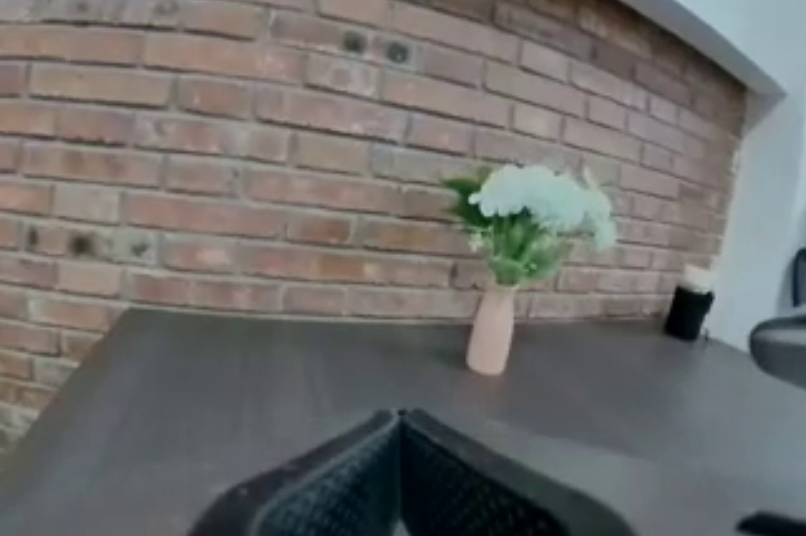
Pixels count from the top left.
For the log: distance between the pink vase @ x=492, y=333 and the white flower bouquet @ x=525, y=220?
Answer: ~0.176 m
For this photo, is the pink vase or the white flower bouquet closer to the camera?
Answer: the white flower bouquet
